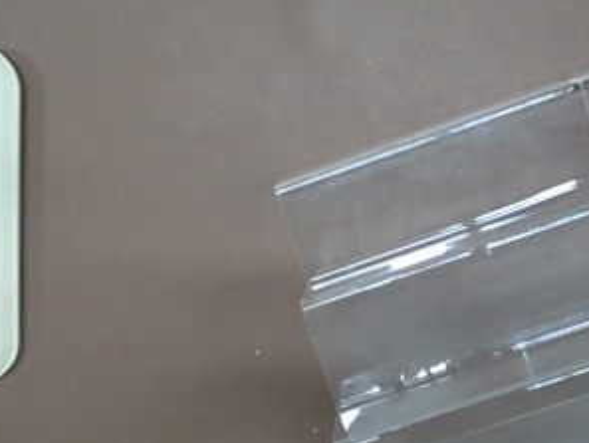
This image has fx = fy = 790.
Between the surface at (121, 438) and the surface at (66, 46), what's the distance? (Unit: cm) Estimated: 30.4 centimeters.
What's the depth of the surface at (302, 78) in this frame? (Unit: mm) Approximately 583 millimeters.
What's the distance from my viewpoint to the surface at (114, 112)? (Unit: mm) About 605 millimeters from the camera.
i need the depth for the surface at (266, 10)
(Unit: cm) The depth is 58.0 centimeters.
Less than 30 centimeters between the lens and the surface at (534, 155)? No
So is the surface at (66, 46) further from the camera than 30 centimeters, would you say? Yes
